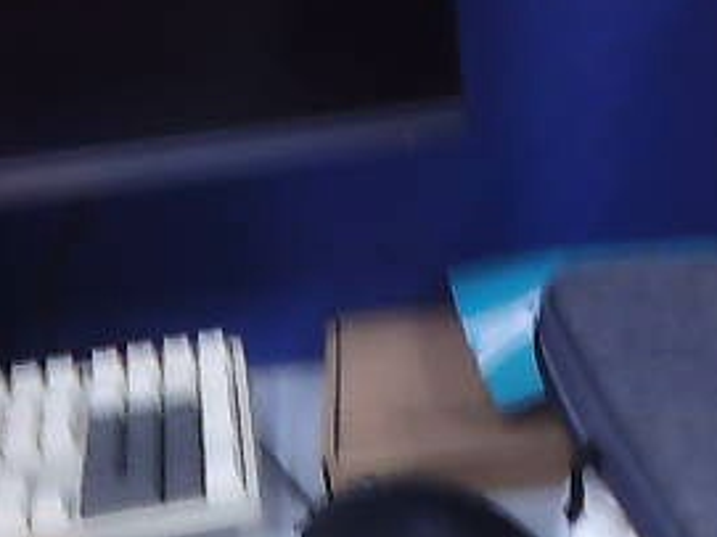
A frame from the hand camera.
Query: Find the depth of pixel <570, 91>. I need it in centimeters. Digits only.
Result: 67.7
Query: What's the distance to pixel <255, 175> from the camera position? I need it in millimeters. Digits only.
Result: 687
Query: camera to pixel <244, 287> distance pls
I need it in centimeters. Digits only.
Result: 71.6
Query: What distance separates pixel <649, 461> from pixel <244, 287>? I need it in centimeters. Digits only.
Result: 35.1
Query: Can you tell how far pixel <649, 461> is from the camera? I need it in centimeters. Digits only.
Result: 41.2
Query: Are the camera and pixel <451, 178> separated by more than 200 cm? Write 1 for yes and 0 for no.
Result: 0
